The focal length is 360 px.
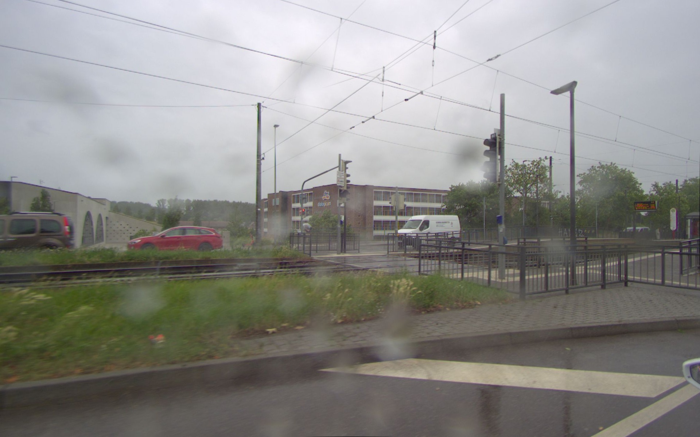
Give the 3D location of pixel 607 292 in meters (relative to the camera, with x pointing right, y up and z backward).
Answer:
(5.02, -1.36, -7.07)

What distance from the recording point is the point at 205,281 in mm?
5787

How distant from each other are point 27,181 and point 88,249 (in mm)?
82738

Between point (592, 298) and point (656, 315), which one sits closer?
point (656, 315)

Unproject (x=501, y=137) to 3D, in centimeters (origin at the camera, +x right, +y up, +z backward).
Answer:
(375, 202, -903)

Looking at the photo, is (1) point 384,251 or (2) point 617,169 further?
(2) point 617,169

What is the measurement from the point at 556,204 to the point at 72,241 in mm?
60238

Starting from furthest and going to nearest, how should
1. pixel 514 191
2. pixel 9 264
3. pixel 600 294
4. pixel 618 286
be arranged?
pixel 514 191, pixel 9 264, pixel 618 286, pixel 600 294

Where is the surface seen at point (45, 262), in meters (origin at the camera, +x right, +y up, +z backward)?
(-8.78, -1.15, -10.27)

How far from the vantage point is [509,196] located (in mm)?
52986

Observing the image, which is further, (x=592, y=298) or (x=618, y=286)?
(x=618, y=286)

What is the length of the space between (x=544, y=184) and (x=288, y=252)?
46926 mm

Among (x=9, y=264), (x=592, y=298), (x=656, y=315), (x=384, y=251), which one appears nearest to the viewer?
(x=656, y=315)

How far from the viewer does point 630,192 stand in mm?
56038

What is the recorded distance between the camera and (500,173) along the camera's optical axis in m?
9.04

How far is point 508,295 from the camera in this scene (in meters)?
6.46

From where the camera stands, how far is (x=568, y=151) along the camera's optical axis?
831 centimetres

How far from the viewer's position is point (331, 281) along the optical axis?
641 centimetres

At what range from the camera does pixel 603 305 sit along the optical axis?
19.7 feet

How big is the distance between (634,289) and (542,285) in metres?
1.86

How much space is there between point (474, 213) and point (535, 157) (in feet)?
40.0

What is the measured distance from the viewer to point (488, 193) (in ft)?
159

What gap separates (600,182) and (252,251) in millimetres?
64141
